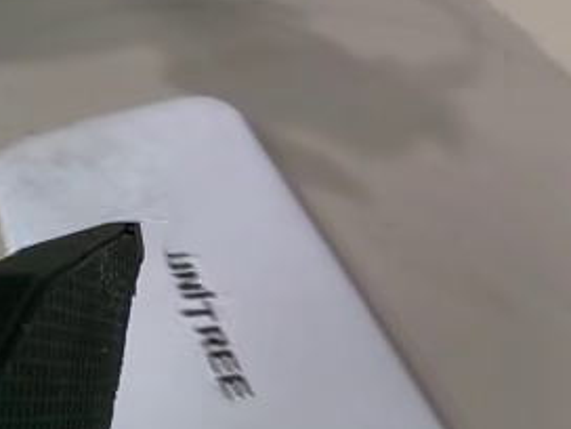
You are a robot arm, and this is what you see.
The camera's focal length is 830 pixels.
viewer distance to point x=240, y=375 (millimetres) = 242
viewer distance to point x=500, y=123 (millimetres) = 347
viewer distance to point x=108, y=284 (millimetres) = 93
viewer distance to point x=429, y=150 (millimetres) = 329
viewer distance to point x=131, y=202 (millimetres) = 295
